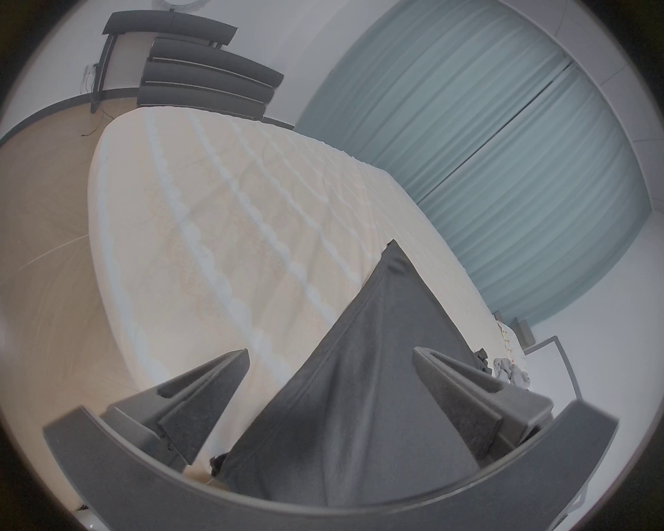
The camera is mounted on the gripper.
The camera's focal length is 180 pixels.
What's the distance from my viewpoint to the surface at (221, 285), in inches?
approx. 5.2 inches

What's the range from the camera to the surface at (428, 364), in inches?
approx. 2.8 inches

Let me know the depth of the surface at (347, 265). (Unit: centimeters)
approx. 24.3 centimeters

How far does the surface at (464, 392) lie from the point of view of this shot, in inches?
approx. 1.8 inches

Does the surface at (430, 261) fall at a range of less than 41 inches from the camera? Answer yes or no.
yes

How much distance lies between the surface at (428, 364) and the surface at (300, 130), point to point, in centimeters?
approx. 237.9 centimeters

